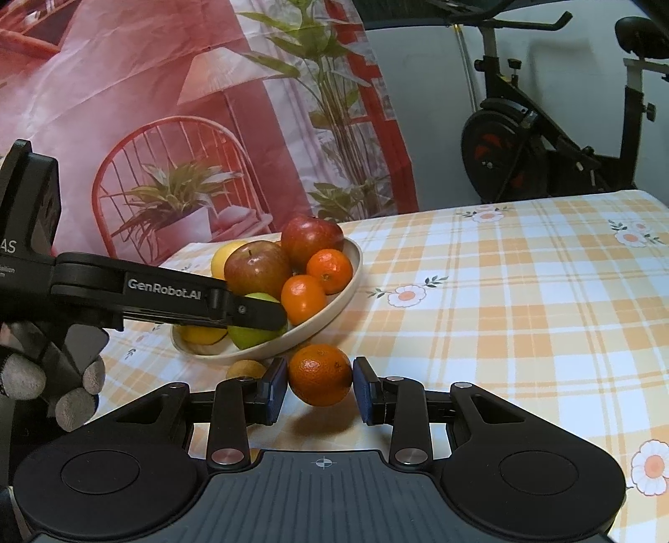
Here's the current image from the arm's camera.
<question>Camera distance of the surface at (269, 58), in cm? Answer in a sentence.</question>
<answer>I'd say 63.8 centimetres.</answer>
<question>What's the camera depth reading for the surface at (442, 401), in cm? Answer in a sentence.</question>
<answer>Its depth is about 8.7 centimetres.</answer>
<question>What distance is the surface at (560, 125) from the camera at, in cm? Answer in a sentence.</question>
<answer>Its depth is about 85.9 centimetres.</answer>
